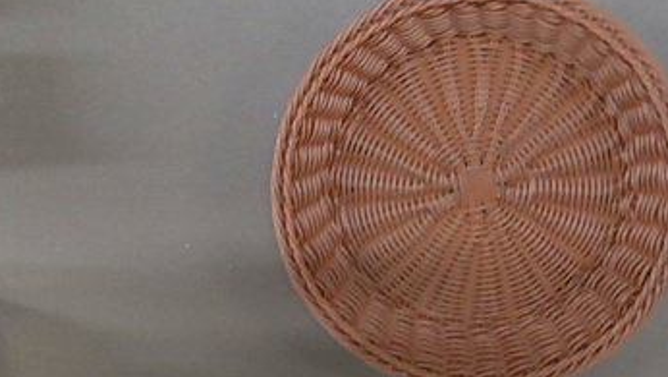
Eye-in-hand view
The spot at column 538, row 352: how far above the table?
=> 3.4cm
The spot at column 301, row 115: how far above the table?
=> 5.5cm
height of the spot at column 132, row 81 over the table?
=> 0.0cm
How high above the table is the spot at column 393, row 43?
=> 3.2cm
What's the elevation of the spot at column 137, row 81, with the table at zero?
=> 0.0cm
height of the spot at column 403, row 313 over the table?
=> 1.7cm
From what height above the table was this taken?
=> 57.1cm
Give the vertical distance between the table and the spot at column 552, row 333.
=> 2.7cm
